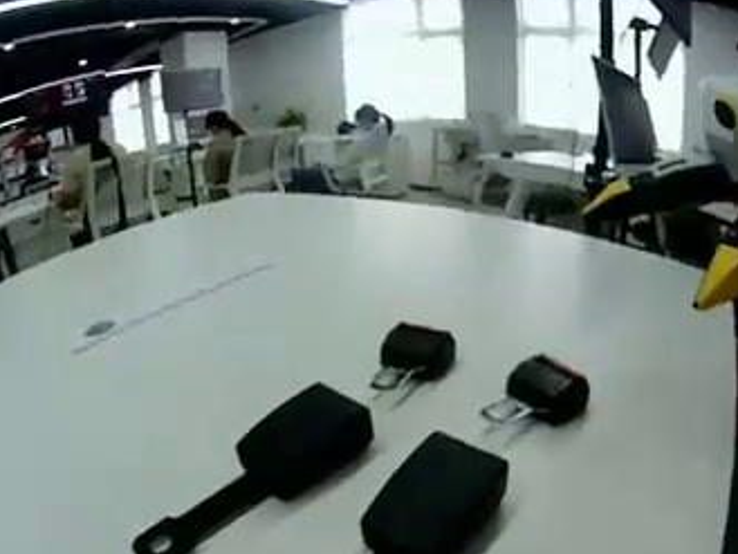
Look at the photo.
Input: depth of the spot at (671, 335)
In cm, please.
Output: 40.4 centimeters or so.
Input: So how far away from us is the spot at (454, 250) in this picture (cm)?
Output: It's about 62.6 centimeters away.
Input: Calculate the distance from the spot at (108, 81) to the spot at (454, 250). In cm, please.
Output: About 678.3 centimeters, straight-line.
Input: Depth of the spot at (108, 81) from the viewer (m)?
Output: It's roughly 5.585 meters from the lens.
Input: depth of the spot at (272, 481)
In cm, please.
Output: The camera is 23.6 centimeters from the spot at (272, 481).
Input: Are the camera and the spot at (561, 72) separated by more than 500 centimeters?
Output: No.
